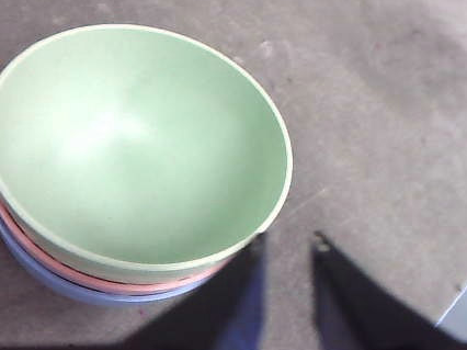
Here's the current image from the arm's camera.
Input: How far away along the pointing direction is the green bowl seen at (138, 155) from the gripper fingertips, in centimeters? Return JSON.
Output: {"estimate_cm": 21.5}
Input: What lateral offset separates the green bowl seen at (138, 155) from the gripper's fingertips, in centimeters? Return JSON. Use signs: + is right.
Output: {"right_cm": -10.7}
